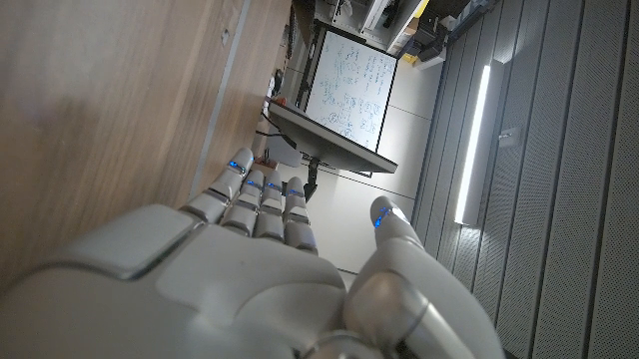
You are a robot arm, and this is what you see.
Compute the depth of the spot at (539, 126) in camera coordinates. Measure in cm. Roughly is fine. Answer in a sentence.
Answer: In this image, the depth of the spot at (539, 126) is roughly 138 centimetres.
what is distance of the spot at (379, 187) to the camera
Measure in cm. Roughly is fine. Answer in a sentence.
Answer: The picture puts the spot at (379, 187) at a depth of 242 centimetres.
Could you figure out which of the spot at (299, 88) and the spot at (487, 199) is farther away? Answer in a sentence.
Answer: In this photo, of the spot at (299, 88) and the spot at (487, 199), the more distant one is the spot at (299, 88).
From the viewpoint of this shot, is the spot at (549, 276) under 300 centimetres away? Return a boolean.
Answer: true
What's the z-distance of the spot at (405, 151) from the camera in cm? Roughly is fine. Answer in a sentence.
Answer: As far as I can tell, the spot at (405, 151) is 246 centimetres from the camera.
What is the distance between the spot at (379, 187) and the spot at (549, 276), measured point to point in cm? Roughly is fine. Answer in a sentence.
Answer: Going straight from the spot at (379, 187) to the spot at (549, 276) covers 142 centimetres.
